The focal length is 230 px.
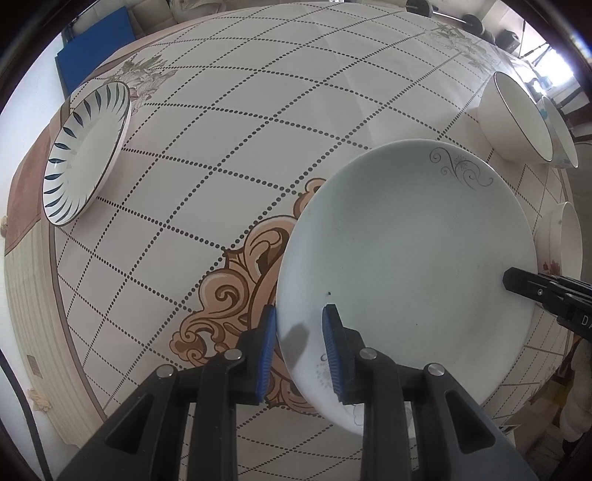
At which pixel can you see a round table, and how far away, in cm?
(229, 155), 16.7 cm

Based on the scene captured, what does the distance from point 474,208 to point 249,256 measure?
0.180 metres

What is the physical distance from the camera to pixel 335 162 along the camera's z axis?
0.166m

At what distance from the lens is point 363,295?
14.5 cm

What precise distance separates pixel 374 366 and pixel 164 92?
0.291 metres

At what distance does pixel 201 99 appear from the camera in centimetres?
16.8

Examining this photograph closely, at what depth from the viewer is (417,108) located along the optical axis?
167 mm

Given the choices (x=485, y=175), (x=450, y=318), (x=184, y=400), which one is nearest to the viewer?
(x=184, y=400)

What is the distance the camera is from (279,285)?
126 millimetres

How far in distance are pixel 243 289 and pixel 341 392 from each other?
115 mm

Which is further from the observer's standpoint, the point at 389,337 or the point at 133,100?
the point at 133,100

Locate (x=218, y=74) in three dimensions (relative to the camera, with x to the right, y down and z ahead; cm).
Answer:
(-8.1, -18.1, 16.9)

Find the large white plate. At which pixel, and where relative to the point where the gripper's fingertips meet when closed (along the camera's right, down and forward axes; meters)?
(414, 259), offset (0.086, -0.029, 0.019)

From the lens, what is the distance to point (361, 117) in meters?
0.167

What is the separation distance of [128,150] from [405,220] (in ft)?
0.866

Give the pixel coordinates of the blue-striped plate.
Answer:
(85, 152)

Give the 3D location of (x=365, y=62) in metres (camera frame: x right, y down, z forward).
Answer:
(0.071, -0.198, 0.168)

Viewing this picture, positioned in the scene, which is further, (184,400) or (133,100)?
(133,100)

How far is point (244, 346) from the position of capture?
0.084m

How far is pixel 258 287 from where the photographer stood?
0.165 metres
